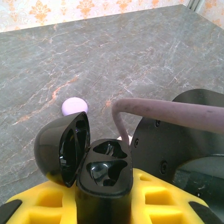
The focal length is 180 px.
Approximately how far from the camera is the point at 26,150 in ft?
0.967

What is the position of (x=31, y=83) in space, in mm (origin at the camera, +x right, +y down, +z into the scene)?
(-175, -61, 385)

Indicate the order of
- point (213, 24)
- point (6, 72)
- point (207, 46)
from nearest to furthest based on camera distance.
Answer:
1. point (6, 72)
2. point (207, 46)
3. point (213, 24)

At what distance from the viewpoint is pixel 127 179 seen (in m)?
0.065

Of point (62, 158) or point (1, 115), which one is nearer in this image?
point (62, 158)

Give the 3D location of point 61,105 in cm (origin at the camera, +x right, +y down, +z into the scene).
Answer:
(-10.1, -1.4, 36.3)

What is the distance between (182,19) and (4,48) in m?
0.605

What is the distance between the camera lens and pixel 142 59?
0.495 m

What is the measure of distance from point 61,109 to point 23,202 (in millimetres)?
289

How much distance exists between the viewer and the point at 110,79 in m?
0.430

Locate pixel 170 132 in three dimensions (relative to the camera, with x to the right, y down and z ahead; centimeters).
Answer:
(2.9, 1.0, 9.4)

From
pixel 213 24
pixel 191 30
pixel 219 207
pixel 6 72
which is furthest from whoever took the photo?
pixel 213 24

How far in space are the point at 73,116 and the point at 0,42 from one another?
0.497m

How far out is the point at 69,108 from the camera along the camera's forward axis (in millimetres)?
335

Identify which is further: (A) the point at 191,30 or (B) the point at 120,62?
(A) the point at 191,30

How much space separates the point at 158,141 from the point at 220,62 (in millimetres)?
544

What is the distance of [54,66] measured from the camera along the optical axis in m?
0.430

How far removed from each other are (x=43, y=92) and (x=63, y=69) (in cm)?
8.5

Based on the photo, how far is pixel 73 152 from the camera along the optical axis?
75mm

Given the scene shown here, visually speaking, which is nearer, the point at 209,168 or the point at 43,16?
the point at 209,168

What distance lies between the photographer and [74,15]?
57.0 cm

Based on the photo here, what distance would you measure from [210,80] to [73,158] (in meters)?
0.496

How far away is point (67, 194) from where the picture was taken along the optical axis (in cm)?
6.5
